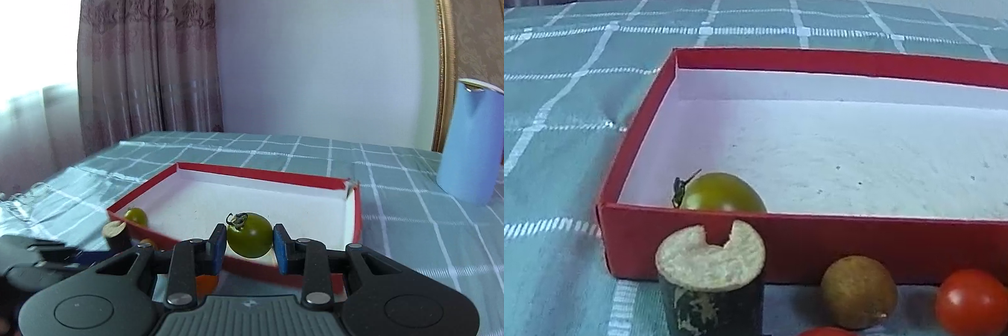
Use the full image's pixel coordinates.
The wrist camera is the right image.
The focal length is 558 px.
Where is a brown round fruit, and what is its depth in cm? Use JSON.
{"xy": [859, 293], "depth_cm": 18.5}
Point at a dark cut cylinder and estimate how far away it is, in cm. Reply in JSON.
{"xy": [711, 294], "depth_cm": 16.1}
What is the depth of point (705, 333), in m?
0.17
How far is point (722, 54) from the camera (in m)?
0.35
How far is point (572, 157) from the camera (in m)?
0.28
